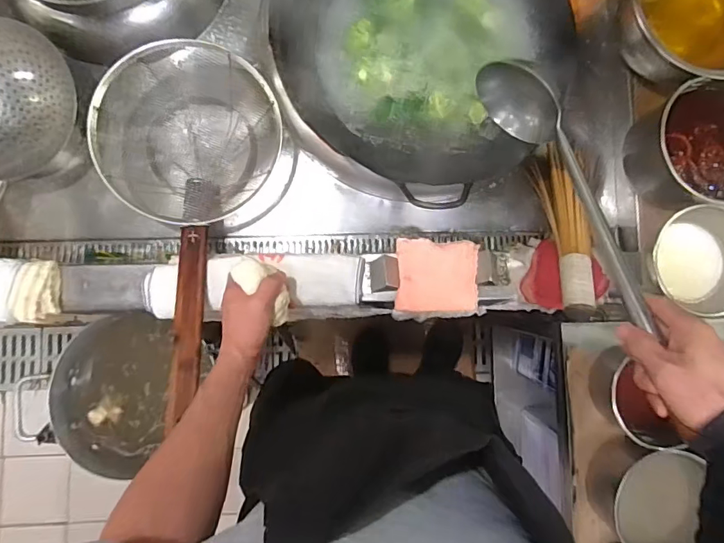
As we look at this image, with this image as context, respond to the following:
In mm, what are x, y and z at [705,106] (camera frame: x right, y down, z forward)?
(511, -246, 646)

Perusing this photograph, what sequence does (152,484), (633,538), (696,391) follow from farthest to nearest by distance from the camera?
(633,538) > (152,484) > (696,391)

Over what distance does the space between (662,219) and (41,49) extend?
3.415 ft

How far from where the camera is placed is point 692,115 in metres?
0.656

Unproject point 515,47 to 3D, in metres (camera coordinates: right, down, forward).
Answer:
(0.245, -0.358, 0.707)

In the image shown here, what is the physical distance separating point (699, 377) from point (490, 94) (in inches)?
16.98

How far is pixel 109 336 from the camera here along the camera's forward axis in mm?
965

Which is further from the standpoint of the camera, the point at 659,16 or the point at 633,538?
the point at 659,16

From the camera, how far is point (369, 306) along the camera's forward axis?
773 millimetres

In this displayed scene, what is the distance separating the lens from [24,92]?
81.0 cm

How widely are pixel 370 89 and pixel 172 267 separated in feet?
1.368

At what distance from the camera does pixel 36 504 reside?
1515 millimetres

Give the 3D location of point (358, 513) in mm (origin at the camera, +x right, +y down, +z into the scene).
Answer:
(-1, 165, 326)

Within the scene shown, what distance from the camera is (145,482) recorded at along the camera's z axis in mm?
476

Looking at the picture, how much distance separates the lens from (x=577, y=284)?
68.8cm

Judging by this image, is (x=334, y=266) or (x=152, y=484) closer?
(x=152, y=484)

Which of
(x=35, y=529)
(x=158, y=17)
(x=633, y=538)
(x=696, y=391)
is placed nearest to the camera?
(x=696, y=391)

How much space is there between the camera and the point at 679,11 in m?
0.747

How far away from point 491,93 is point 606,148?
0.339 m

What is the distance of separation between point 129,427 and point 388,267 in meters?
0.621

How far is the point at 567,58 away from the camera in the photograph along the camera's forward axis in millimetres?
676

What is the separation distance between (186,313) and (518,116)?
56.0 centimetres
